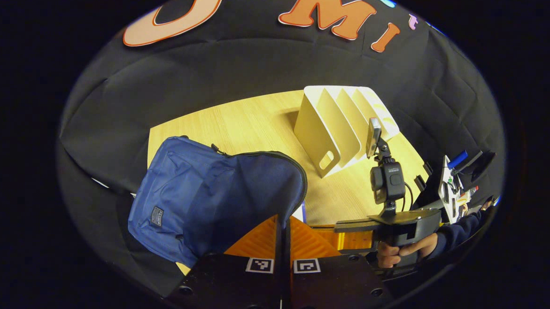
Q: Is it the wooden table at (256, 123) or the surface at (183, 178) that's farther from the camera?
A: The wooden table at (256, 123).
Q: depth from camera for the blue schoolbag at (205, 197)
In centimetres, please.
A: 28.4 centimetres.
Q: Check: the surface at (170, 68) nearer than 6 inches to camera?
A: No.
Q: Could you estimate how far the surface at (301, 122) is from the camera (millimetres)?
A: 464 millimetres.
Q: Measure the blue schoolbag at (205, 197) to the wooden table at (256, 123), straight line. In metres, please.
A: 0.360 metres.
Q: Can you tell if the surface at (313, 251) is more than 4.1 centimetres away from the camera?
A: Yes.
